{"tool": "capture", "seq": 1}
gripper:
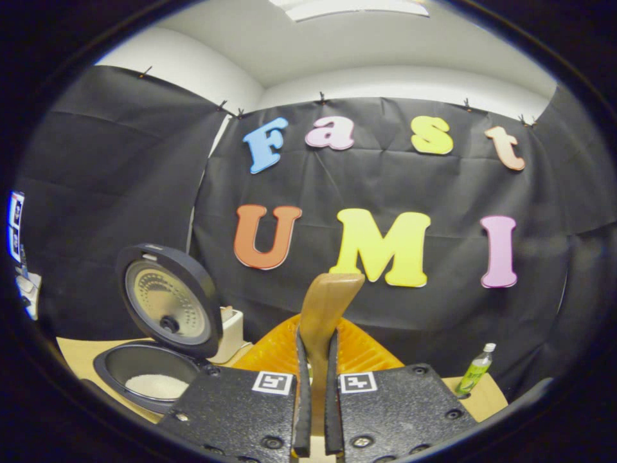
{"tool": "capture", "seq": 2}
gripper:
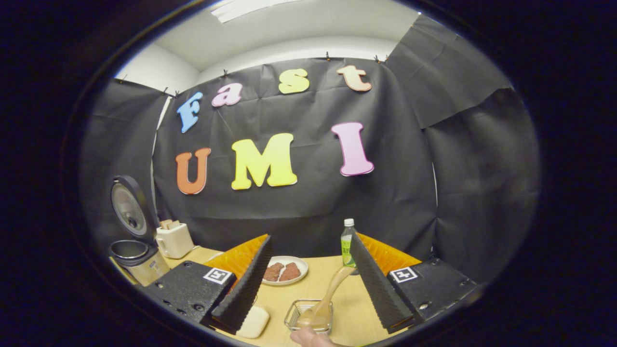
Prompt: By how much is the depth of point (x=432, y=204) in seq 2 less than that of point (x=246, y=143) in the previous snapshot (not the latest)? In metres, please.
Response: 0.380 m

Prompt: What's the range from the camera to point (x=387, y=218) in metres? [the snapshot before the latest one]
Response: 0.736 m

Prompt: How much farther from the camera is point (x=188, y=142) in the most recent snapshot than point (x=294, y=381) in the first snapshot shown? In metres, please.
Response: 0.728 m

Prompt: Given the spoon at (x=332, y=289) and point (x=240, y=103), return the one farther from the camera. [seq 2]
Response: point (x=240, y=103)

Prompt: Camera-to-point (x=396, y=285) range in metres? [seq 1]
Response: 0.654 m

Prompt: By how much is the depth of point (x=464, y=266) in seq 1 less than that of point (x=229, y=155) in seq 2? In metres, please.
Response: 0.218 m

